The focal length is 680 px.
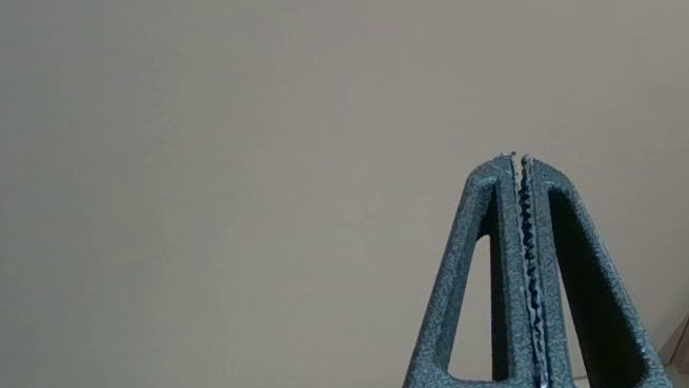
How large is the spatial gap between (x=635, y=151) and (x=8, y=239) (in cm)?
65.5

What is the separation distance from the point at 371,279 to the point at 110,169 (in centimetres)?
30.0

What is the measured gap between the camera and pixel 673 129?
0.700 meters

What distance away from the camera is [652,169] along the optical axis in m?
0.731

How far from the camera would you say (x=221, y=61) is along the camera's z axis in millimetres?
627

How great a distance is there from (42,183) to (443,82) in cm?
39.0

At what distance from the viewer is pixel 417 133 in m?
0.682

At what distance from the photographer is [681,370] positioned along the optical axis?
93.3cm

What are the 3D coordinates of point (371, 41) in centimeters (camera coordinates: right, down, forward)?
(2.6, -13.9, 62.3)

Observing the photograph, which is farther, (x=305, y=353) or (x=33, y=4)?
(x=305, y=353)

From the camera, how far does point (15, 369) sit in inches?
32.17

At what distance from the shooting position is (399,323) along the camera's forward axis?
0.839m

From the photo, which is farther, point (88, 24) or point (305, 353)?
point (305, 353)

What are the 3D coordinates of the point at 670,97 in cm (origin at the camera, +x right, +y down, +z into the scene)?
(34.3, -10.3, 67.3)

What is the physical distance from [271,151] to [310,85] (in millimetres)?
81

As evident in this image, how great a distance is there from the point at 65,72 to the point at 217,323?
0.326 meters

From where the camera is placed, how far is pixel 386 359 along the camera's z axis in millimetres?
875

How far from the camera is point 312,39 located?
0.619 m

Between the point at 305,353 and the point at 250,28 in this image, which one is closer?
the point at 250,28

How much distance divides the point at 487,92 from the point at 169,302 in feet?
1.371

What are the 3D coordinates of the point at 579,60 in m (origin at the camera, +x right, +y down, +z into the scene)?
(0.230, -0.132, 0.642)
